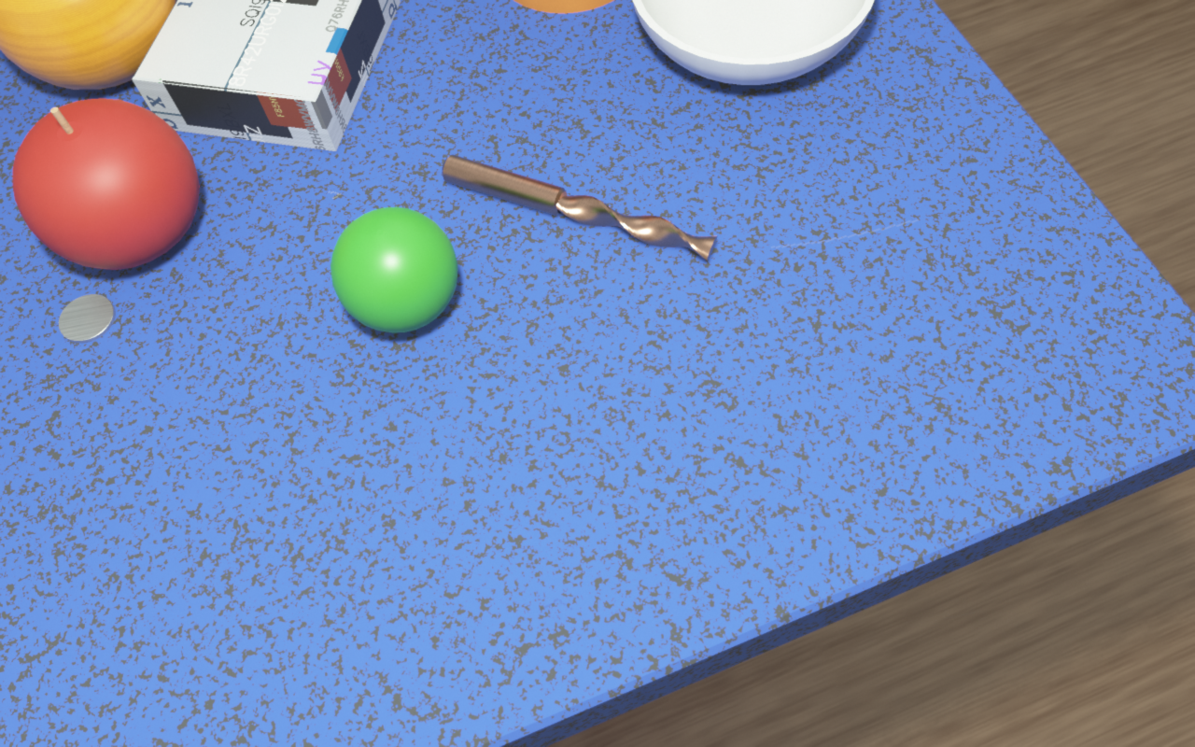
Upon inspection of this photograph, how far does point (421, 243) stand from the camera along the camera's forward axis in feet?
1.129

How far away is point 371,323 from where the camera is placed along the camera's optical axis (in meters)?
0.352

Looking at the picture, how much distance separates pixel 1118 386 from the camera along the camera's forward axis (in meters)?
0.345

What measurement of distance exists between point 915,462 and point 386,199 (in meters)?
0.217

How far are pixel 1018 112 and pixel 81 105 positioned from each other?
343 mm

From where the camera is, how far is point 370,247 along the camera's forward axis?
0.340m

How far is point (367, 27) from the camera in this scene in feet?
1.399

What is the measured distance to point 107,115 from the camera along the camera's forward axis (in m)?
0.360

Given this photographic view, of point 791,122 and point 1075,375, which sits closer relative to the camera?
point 1075,375

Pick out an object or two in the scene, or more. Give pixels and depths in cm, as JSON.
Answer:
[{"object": "ball", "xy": [394, 269], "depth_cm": 34.0}]

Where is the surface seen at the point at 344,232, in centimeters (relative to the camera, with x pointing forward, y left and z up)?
(34.9, 8.4, 4.7)

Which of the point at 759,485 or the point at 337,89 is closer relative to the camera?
the point at 759,485

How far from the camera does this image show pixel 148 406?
1.198 feet

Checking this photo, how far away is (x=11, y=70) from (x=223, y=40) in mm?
114

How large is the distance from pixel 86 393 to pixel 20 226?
0.287 ft

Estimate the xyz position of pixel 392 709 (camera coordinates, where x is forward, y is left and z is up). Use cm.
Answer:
(30.9, 6.0, -9.9)

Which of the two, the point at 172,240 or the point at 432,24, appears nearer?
the point at 172,240

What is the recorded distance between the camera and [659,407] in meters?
0.352
